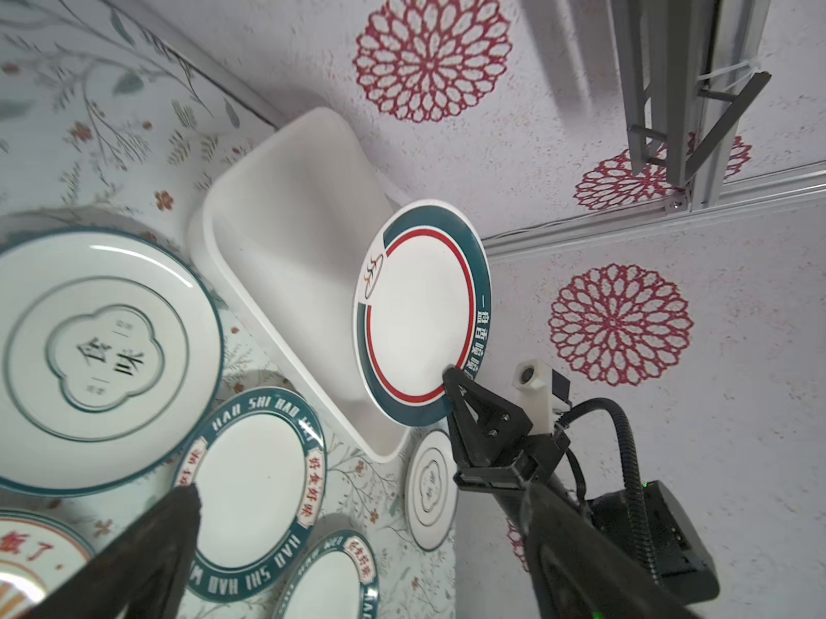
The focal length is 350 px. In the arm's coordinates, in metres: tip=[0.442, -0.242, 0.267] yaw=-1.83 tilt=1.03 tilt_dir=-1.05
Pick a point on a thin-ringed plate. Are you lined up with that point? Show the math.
Thin-ringed plate: at (424, 280)
Where the gripper would land if lowered straight down: (102, 421)
Gap right in the image: about 0.163 m
Gap up in the image: about 0.102 m
Image right, in the arm's axes = (cos(yaw), sin(yaw)) = (cos(-1.83), sin(-1.83)) = (-0.256, -0.967)
Image up, in the arm's axes = (-sin(yaw), cos(yaw)) = (0.967, -0.256)
Move = gap right * image right + gap up * image up = 0.163 * (-0.256, -0.967) + 0.102 * (0.967, -0.256) = (0.057, -0.184) m
Target = tip + move = (0.442, -0.242) + (0.057, -0.184) = (0.499, -0.426) m
Distance to move = sqrt(0.057^2 + (-0.184)^2) = 0.193 m
Lined up (within 0.02 m)? 0.193 >= 0.02, so no
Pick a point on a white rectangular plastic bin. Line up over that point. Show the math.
White rectangular plastic bin: at (290, 217)
Where the gripper would land if lowered straight down: (102, 421)
Gap right in the image: about 0.153 m
Gap up in the image: about 0.197 m
Image right, in the arm's axes = (cos(yaw), sin(yaw)) = (cos(-1.83), sin(-1.83)) = (-0.256, -0.967)
Image up, in the arm's axes = (-sin(yaw), cos(yaw)) = (0.967, -0.256)
Move = gap right * image right + gap up * image up = 0.153 * (-0.256, -0.967) + 0.197 * (0.967, -0.256) = (0.151, -0.198) m
Target = tip + move = (0.442, -0.242) + (0.151, -0.198) = (0.593, -0.440) m
Distance to move = sqrt(0.151^2 + (-0.198)^2) = 0.249 m
Lined up already (within 0.02 m)? 0.249 >= 0.02, so no
